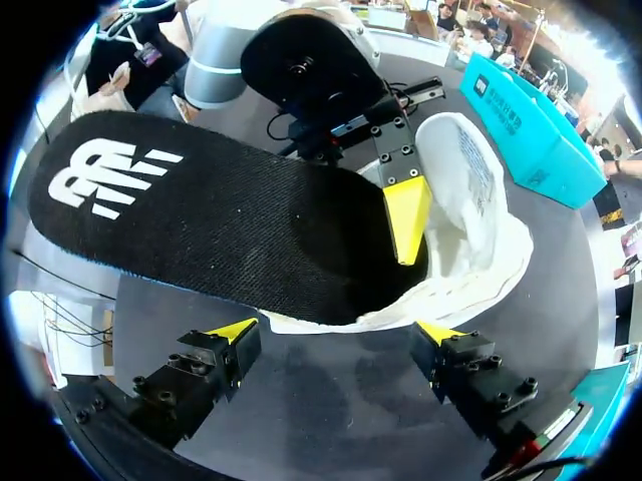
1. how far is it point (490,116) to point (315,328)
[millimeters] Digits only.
511
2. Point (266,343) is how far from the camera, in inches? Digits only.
7.1
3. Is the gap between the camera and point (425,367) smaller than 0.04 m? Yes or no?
No.
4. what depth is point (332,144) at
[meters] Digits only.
0.133
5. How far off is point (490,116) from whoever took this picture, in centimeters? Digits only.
29.7
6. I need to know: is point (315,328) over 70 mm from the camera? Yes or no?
Yes.
